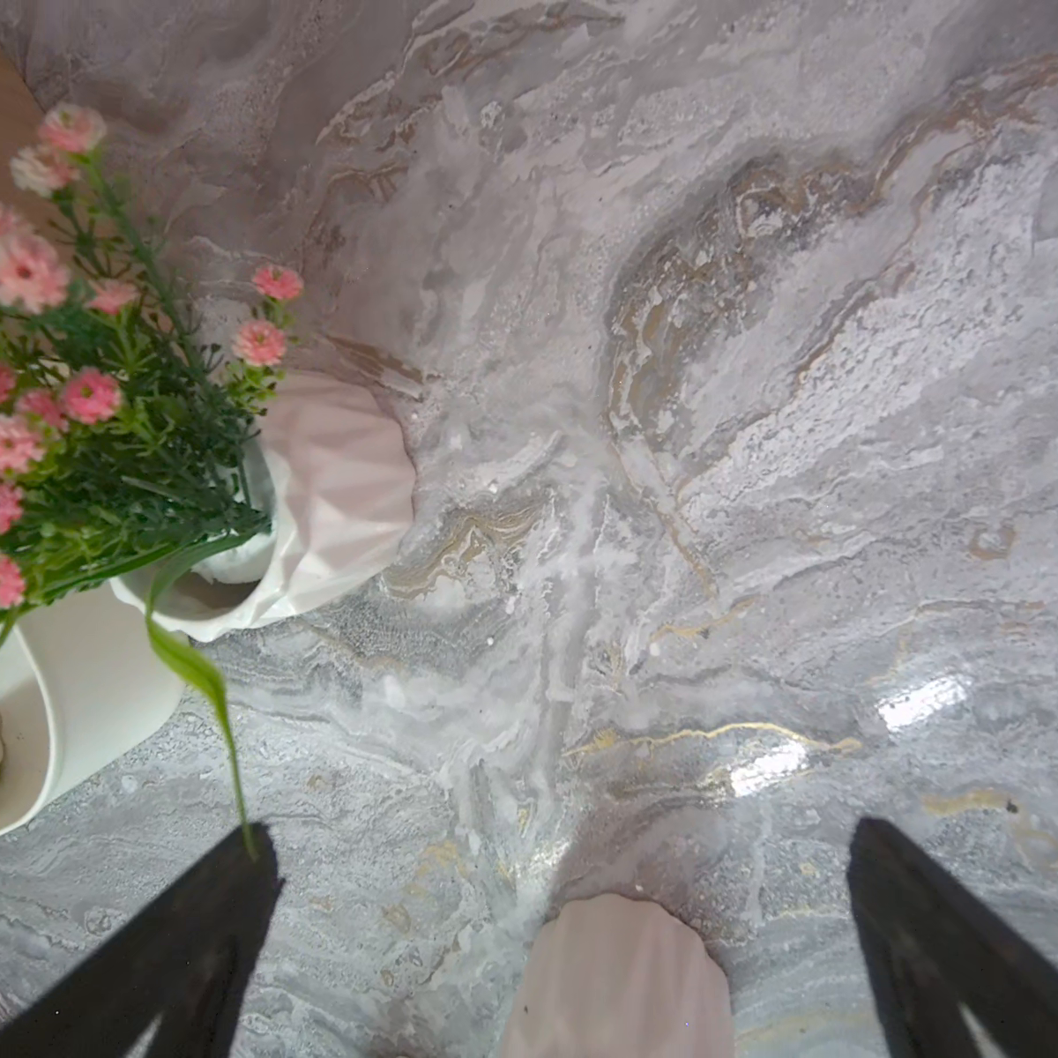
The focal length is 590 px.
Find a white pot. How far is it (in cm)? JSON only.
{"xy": [626, 989], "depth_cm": 21.8}
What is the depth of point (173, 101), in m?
0.263
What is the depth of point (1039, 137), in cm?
18.9
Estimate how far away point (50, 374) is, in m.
0.128
